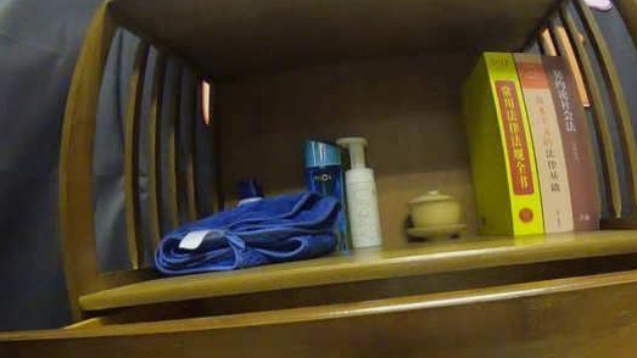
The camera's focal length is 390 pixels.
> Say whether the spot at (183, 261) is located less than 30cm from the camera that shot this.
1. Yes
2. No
2. No
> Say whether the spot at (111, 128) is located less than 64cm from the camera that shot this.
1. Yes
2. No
2. No
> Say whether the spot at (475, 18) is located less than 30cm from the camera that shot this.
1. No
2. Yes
1. No
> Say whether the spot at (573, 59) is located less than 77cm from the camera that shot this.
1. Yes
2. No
1. Yes
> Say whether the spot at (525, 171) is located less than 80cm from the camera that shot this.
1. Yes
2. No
1. Yes
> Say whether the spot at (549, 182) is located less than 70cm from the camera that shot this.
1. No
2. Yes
2. Yes
